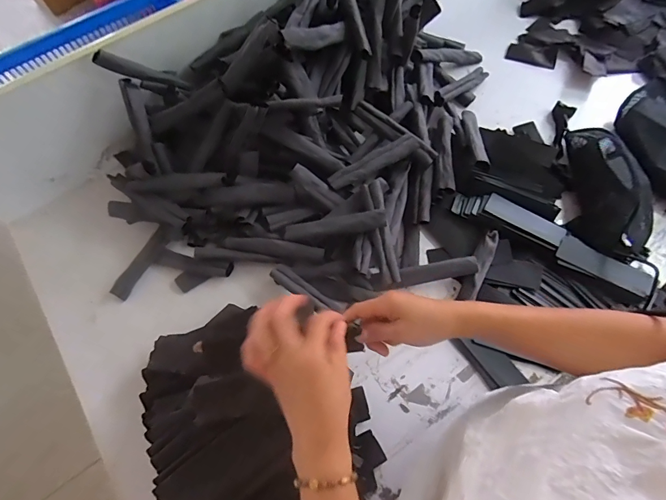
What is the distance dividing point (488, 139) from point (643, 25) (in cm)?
56.9

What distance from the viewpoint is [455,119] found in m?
0.825

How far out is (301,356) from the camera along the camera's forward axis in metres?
0.383

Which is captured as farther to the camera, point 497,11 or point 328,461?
point 497,11

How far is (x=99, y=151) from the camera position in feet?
2.700

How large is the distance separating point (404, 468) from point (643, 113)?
87.1 centimetres

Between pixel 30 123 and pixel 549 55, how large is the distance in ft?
3.767

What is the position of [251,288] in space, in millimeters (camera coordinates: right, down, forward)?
(-152, 73, 726)

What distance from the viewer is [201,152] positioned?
720mm

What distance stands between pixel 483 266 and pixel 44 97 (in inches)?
33.95

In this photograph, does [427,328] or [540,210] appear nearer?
[427,328]

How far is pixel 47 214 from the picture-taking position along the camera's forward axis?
2.696 feet

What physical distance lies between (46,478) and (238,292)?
46.17 inches

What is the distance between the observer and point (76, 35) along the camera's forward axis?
3.438ft

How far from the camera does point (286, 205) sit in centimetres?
74.2

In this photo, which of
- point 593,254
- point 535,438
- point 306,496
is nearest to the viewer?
point 535,438

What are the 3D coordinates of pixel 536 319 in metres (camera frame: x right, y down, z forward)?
(0.221, 0.076, 0.422)

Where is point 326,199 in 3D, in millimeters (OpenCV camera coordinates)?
(-12, -94, 731)

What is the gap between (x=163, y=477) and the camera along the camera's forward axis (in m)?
0.510

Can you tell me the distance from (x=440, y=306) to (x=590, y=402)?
198 millimetres

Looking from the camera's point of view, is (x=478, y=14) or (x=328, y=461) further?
(x=478, y=14)

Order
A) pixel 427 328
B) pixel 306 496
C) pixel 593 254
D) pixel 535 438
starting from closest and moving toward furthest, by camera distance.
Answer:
1. pixel 535 438
2. pixel 306 496
3. pixel 427 328
4. pixel 593 254

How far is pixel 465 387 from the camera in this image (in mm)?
650
